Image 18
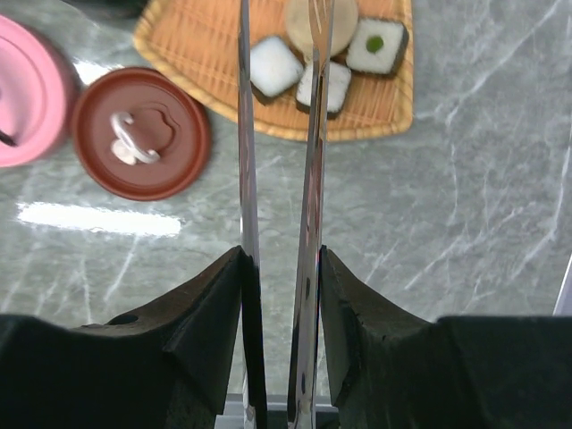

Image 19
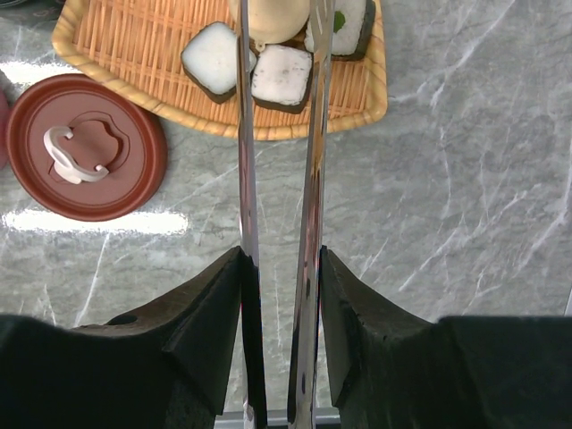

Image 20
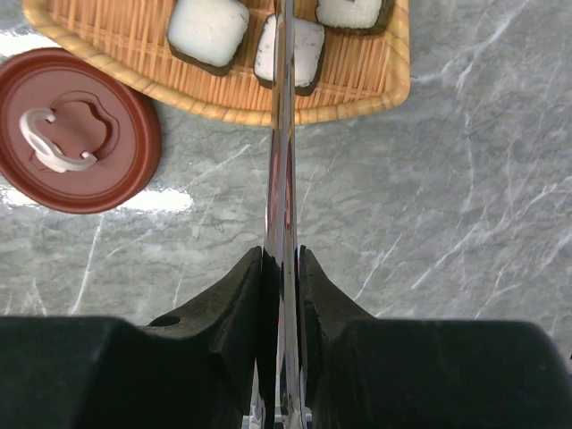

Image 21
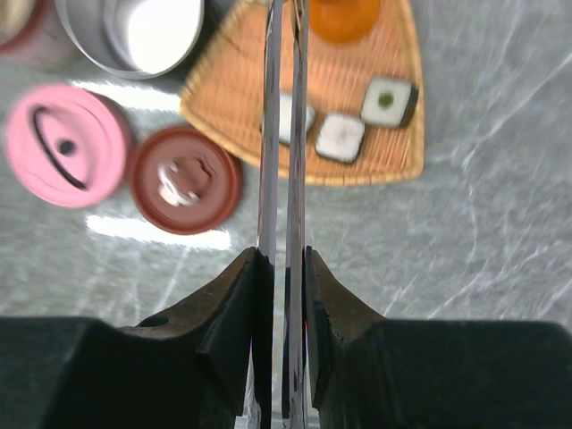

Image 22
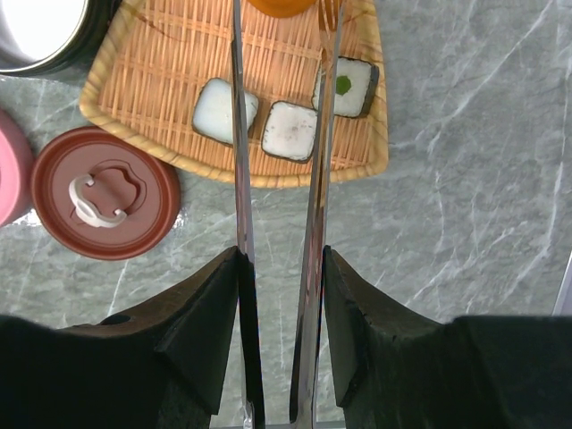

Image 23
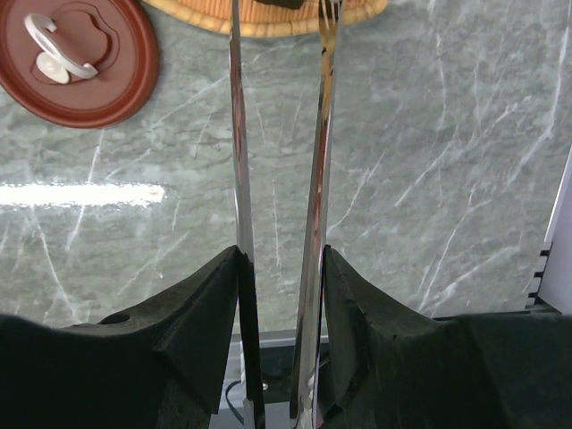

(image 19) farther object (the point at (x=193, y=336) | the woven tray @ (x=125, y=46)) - the woven tray @ (x=125, y=46)
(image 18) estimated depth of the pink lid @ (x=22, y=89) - 283 millimeters
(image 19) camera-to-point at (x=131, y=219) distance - 304 millimeters
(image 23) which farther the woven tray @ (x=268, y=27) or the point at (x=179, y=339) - the woven tray @ (x=268, y=27)
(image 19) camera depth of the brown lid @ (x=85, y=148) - 267 millimeters
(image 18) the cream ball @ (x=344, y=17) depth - 271 millimeters
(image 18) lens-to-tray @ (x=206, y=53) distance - 290 millimeters
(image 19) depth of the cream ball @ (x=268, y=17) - 236 millimeters
